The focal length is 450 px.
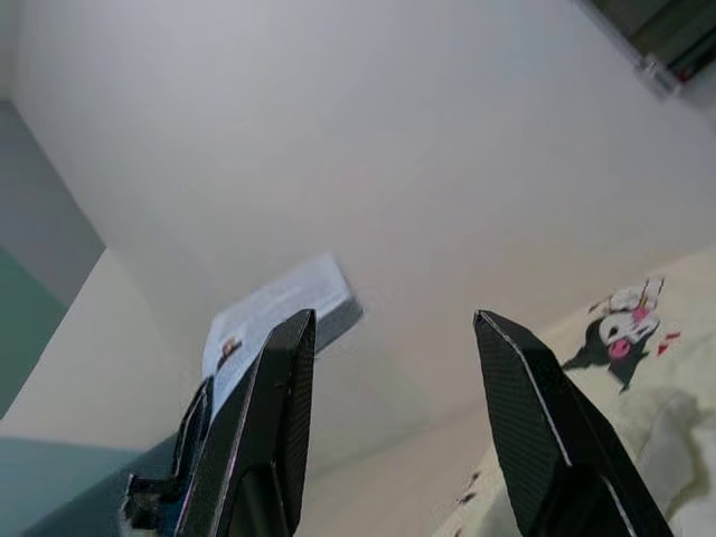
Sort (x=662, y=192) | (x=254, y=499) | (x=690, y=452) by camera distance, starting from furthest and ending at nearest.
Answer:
(x=662, y=192)
(x=690, y=452)
(x=254, y=499)

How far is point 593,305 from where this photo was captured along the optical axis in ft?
2.904

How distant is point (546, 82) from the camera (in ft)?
2.753

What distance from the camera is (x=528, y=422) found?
79 mm

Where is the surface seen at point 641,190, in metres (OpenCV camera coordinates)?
(0.523, -0.130, 0.828)

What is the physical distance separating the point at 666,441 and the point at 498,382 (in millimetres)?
434

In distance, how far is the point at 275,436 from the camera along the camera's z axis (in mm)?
70

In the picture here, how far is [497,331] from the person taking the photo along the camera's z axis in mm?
97

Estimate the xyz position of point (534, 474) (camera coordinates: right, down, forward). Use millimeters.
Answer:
(30, 36, 76)

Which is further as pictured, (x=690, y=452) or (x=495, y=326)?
(x=690, y=452)

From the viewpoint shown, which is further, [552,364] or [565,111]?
[565,111]

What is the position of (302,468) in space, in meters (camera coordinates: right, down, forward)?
(-0.011, 0.040, 0.087)

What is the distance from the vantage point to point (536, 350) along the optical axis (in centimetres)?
8.9

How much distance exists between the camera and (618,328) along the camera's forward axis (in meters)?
0.743

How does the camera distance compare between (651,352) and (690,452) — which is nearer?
(690,452)

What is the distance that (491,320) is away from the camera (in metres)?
0.103

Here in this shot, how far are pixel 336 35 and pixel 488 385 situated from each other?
0.861 metres

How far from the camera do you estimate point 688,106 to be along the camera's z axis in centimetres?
77.2

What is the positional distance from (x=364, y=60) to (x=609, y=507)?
2.907ft

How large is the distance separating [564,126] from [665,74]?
6.77 inches

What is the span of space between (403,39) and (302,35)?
0.187 meters

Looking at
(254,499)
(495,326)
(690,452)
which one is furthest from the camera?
(690,452)
